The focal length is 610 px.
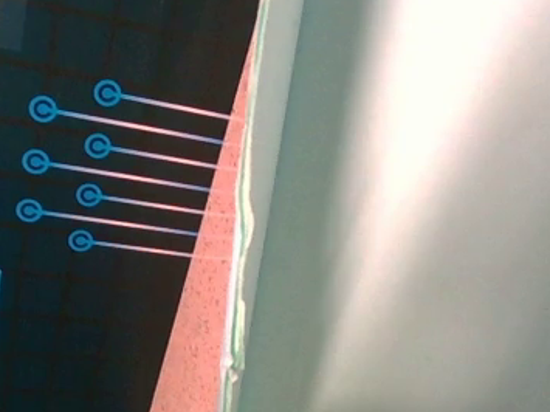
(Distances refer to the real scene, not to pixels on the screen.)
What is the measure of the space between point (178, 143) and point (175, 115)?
0.066ft

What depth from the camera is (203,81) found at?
40.8 centimetres

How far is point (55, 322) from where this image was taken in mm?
450

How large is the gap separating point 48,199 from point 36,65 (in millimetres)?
91

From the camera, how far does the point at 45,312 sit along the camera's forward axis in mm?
444

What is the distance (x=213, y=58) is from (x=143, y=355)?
0.808 ft

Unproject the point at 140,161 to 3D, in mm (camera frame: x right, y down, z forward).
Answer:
(-95, -31, 417)

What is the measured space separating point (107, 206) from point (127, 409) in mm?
197

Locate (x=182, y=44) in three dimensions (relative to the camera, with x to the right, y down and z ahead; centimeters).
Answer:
(-6.1, -10.4, 39.3)

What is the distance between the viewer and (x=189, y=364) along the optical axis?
42.7 centimetres

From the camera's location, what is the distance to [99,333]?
466 millimetres

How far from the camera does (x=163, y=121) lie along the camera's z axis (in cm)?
41.1

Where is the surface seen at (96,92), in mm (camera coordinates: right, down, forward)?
(-116, -74, 389)

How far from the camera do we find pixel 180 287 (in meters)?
0.469

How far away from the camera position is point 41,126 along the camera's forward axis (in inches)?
15.22

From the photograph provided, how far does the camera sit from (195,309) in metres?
0.433

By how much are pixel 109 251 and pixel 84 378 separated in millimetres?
123
